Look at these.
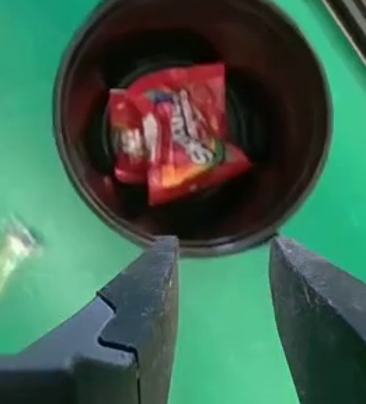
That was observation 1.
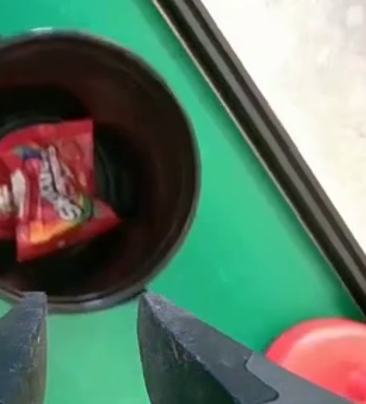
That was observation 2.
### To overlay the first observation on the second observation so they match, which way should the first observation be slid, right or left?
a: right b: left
b

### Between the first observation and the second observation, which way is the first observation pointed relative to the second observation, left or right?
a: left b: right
a

